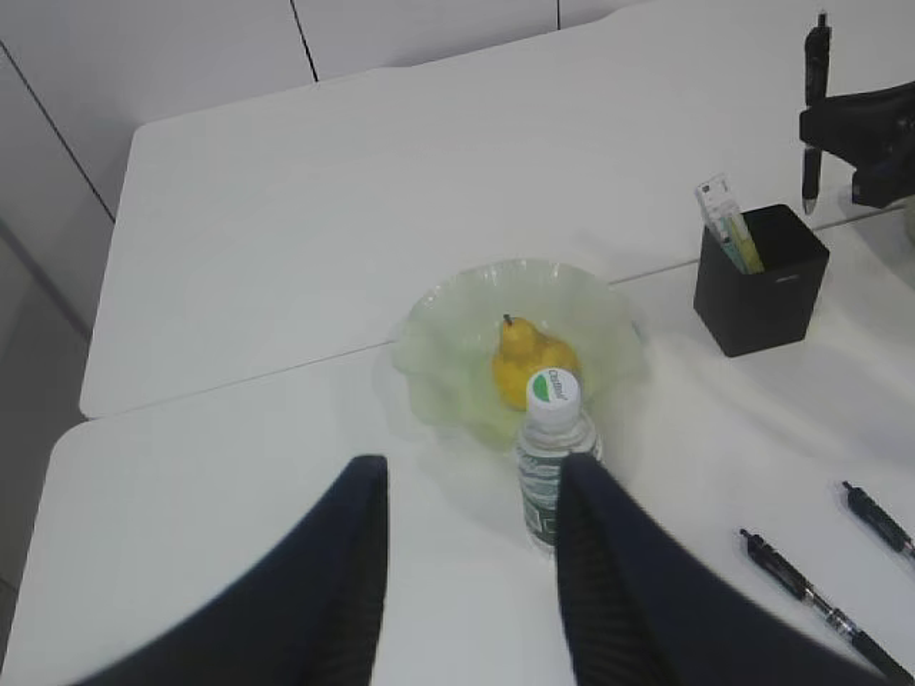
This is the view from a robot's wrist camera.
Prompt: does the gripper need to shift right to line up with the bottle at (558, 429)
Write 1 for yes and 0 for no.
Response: 1

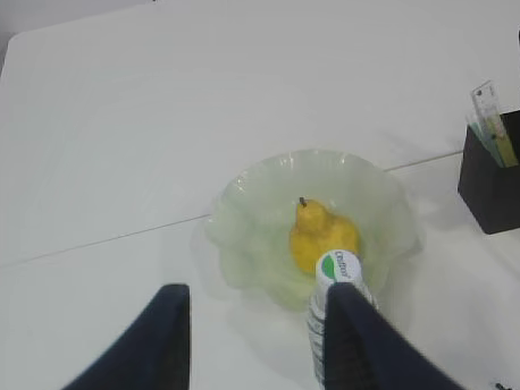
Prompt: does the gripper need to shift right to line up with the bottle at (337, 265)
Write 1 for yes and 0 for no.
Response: 1

